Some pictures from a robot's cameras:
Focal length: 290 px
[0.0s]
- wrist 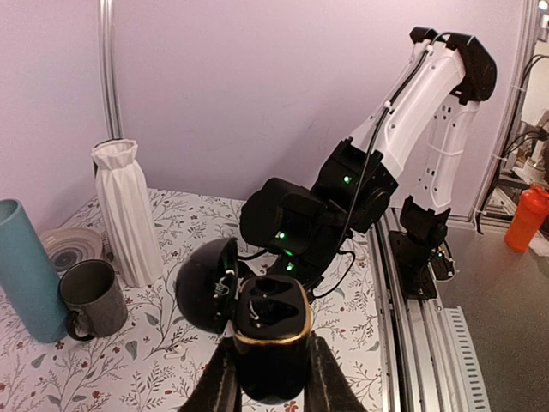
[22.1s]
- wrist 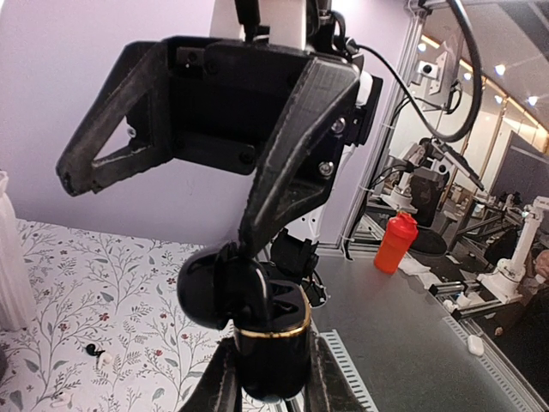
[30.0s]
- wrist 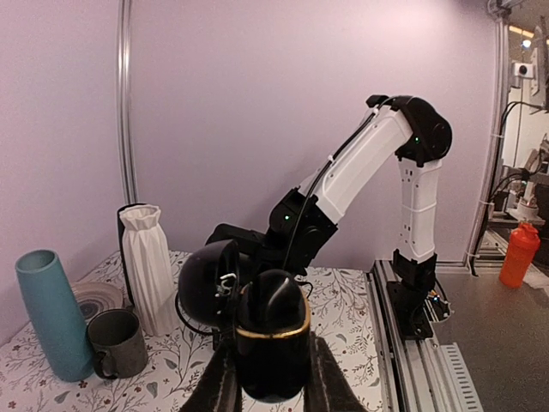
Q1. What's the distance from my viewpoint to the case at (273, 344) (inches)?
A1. 2.7

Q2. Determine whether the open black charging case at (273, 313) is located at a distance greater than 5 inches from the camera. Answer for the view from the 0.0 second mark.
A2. Nope.

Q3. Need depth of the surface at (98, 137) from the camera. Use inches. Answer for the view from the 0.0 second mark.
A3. 27.1

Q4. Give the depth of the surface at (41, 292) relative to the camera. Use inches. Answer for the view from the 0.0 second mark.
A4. 11.6

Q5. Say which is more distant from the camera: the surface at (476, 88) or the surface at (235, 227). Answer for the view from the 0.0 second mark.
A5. surface at (235, 227)

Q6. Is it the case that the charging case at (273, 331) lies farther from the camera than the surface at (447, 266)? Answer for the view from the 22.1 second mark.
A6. Nope.

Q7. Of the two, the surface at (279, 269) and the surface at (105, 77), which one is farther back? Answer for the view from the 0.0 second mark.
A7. surface at (105, 77)

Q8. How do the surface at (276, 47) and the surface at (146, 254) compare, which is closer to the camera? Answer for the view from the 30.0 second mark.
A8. surface at (146, 254)

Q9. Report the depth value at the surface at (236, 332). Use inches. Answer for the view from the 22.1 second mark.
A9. 2.8

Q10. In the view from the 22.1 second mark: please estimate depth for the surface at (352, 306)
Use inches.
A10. 23.9

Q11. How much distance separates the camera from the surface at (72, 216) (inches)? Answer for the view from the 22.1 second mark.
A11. 25.0

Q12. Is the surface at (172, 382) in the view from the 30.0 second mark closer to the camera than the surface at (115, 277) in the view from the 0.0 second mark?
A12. Yep.

